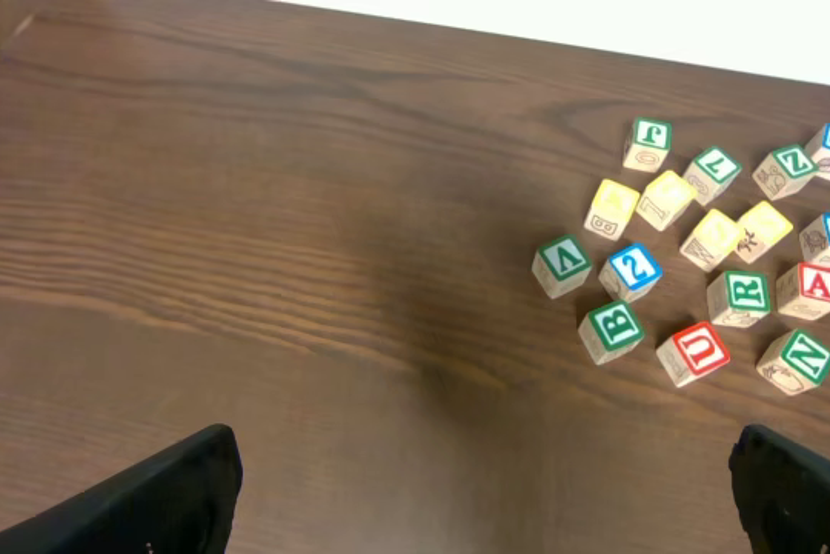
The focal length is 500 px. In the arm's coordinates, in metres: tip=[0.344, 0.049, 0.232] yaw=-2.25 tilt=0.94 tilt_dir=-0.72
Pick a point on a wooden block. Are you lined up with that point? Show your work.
Wooden block: at (561, 262)
Going straight down, the gripper lands at: (457, 512)
Error right in the image ~ 0.067 m
Error up in the image ~ 0.159 m
Image right, in the arm's axes = (cos(yaw), sin(yaw)) = (cos(-2.25), sin(-2.25)) = (-0.628, -0.778)
Image up, in the arm's axes = (-sin(yaw), cos(yaw)) = (0.778, -0.628)
Move = error right * image right + error up * image up = 0.067 * (-0.628, -0.778) + 0.159 * (0.778, -0.628) = (0.082, -0.152) m
Target = tip + move = (0.344, 0.049) + (0.082, -0.152) = (0.426, -0.103) m
Length of the move = sqrt(0.082**2 + (-0.152)**2) = 0.173 m
Lined up (within 0.02 m)? 0.173 >= 0.02, so no
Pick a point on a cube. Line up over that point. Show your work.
Cube: at (793, 367)
Going straight down, the gripper lands at: (457, 512)
Error right in the image ~ 0.217 m
Error up in the image ~ 0.086 m
Image right, in the arm's axes = (cos(yaw), sin(yaw)) = (cos(-2.25), sin(-2.25)) = (-0.628, -0.778)
Image up, in the arm's axes = (-sin(yaw), cos(yaw)) = (0.778, -0.628)
Move = error right * image right + error up * image up = 0.217 * (-0.628, -0.778) + 0.086 * (0.778, -0.628) = (-0.069, -0.223) m
Target = tip + move = (0.344, 0.049) + (-0.069, -0.223) = (0.275, -0.174) m
Length of the move = sqrt((-0.069)**2 + (-0.223)**2) = 0.233 m
Lined up before the move (within 0.02 m)? 0.233 >= 0.02, so no
